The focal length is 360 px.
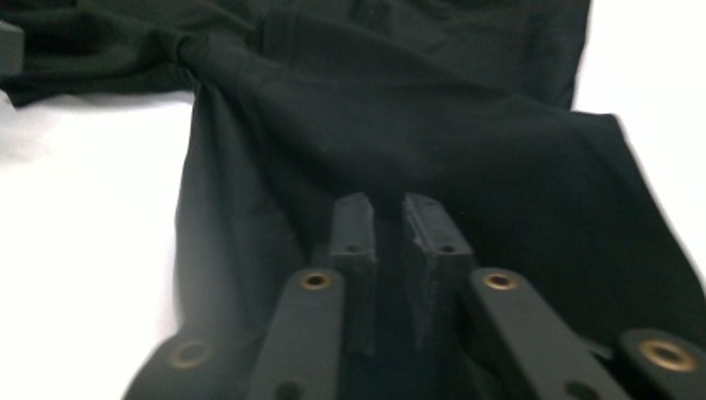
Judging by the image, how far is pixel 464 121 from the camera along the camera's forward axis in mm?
161

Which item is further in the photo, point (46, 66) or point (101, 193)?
point (46, 66)

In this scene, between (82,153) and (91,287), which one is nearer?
(91,287)

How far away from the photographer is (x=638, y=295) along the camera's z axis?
0.099m

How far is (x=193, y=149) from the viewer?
16.9 centimetres

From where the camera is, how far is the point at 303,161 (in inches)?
6.37

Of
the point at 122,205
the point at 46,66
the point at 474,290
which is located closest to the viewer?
the point at 474,290

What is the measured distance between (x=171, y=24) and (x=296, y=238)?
173 millimetres

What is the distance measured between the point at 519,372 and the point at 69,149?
22.6 centimetres

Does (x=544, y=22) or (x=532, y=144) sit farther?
(x=544, y=22)

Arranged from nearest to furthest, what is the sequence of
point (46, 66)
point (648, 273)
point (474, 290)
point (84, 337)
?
point (474, 290)
point (648, 273)
point (84, 337)
point (46, 66)

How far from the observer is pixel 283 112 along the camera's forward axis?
0.170 meters

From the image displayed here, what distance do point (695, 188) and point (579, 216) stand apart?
6.4 centimetres

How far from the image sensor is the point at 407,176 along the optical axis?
5.64 inches

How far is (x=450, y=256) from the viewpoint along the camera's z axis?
0.243 ft

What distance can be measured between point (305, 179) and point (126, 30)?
0.152 metres

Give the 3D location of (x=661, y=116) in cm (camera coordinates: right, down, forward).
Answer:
(14.4, -3.9, 16.8)

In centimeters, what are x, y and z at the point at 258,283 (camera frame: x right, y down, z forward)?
(-3.1, 2.7, 11.8)

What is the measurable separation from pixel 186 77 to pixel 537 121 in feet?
0.590

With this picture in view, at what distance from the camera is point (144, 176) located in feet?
0.566

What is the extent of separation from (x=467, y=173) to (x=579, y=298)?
0.186 feet

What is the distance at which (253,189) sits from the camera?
15.4 cm

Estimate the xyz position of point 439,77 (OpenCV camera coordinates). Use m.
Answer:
(0.041, -0.059, 0.174)
